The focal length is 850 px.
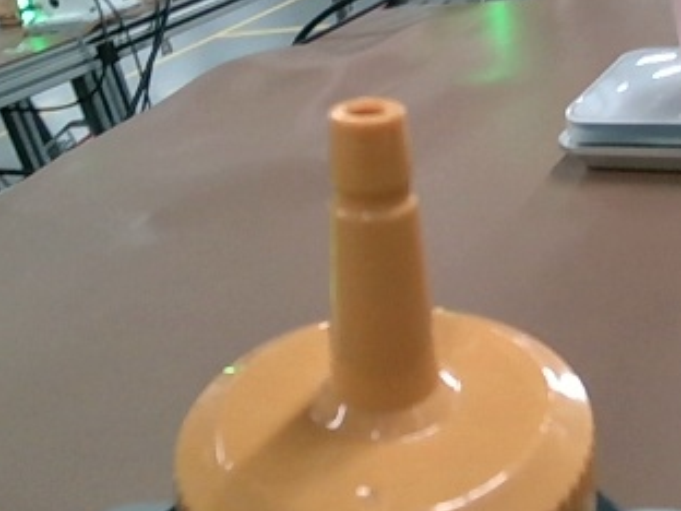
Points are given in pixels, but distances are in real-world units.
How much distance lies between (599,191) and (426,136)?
187 mm

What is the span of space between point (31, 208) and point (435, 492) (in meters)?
0.678

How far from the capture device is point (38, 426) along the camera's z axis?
434 mm

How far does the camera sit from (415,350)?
0.104 meters

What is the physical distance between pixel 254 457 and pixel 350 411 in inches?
0.49

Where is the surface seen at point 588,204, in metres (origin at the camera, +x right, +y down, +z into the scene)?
(0.146, -0.030, 0.484)

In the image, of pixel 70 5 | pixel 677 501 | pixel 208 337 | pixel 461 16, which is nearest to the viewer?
pixel 677 501

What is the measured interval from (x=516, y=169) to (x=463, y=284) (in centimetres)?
14.3

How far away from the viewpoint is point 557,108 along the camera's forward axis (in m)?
0.635

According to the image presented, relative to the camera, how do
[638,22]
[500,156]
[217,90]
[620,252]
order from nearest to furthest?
[620,252], [500,156], [638,22], [217,90]

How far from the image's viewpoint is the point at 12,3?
1805mm

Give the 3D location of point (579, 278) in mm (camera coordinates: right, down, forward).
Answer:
(120, 12, 418)

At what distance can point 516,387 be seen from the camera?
0.360ft

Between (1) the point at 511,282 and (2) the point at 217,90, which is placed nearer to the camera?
(1) the point at 511,282

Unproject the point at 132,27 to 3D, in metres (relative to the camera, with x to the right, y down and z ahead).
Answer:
(-0.386, -0.429, 1.617)

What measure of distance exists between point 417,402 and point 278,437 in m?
0.017

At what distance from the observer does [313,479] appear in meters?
0.102

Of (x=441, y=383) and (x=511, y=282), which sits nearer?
(x=441, y=383)

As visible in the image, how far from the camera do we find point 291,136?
28.62 inches

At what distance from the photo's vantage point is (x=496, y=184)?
541 mm

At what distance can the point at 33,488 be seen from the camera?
39.4cm

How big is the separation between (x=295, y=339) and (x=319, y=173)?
20.30 inches

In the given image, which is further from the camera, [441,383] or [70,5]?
[70,5]
